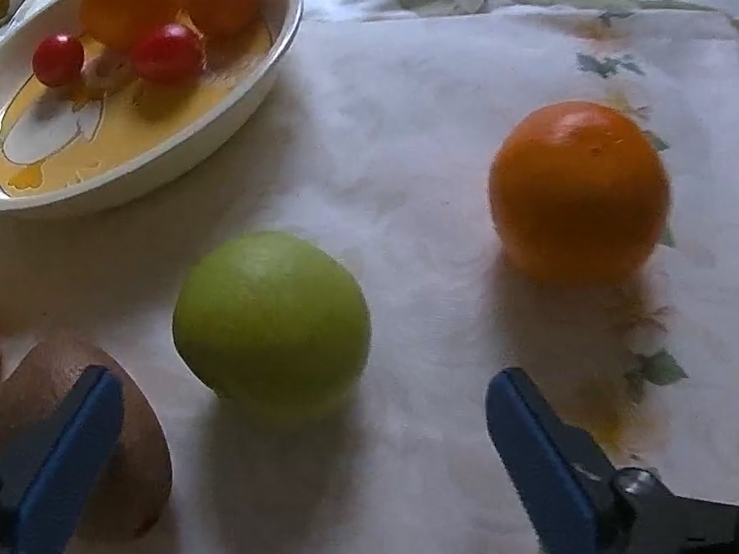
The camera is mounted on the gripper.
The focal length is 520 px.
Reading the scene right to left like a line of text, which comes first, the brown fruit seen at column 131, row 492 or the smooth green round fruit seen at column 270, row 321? the smooth green round fruit
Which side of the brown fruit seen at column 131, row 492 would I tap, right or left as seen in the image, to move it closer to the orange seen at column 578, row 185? left
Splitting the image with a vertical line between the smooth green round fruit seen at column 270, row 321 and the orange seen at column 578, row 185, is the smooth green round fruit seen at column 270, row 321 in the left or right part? left
